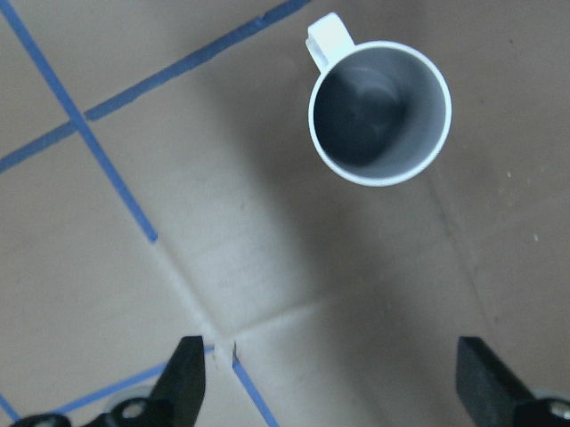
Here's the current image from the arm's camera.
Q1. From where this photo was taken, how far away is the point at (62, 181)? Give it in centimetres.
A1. 36.6 centimetres

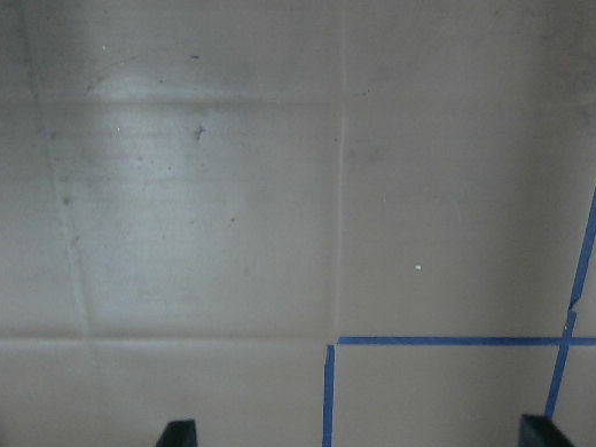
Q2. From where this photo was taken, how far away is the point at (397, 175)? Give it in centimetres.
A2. 47.0 centimetres

